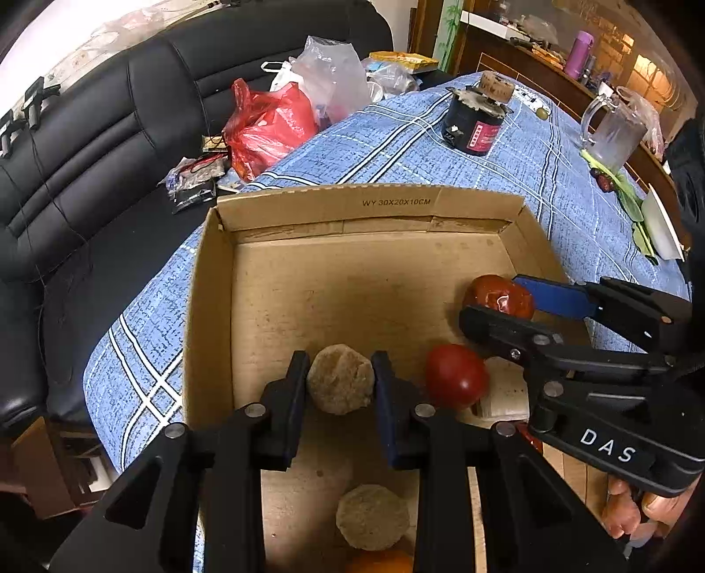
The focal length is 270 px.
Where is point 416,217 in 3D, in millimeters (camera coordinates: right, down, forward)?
(47, -45, 161)

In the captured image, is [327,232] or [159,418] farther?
[327,232]

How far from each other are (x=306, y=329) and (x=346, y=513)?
91 mm

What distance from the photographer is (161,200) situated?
2.078ft

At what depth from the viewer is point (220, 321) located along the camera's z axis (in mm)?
125

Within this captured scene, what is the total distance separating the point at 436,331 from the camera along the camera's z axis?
0.143m

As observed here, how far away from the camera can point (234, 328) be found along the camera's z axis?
0.441 ft

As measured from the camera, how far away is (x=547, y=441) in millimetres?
54

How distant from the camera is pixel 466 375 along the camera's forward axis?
104 mm

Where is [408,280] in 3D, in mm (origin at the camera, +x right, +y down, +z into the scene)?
(40, -5, 156)

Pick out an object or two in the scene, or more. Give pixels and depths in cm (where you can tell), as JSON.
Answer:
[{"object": "glass mug", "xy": [617, 128]}, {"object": "red round fruit", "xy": [456, 375], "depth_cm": 10.5}, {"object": "rough tan round fruit", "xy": [339, 375], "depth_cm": 10.2}, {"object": "black sofa", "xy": [110, 132]}, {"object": "black motor-like can", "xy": [474, 124], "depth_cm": 20.0}, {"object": "open cardboard box", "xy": [370, 201], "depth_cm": 14.4}]

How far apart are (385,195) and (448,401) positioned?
0.359ft

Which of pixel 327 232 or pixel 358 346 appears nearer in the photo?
pixel 358 346

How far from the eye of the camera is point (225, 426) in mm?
68

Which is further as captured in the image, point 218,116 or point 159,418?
point 218,116

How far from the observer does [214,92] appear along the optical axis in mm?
611

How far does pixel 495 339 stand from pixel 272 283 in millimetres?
116

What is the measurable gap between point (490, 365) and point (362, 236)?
10.6 cm
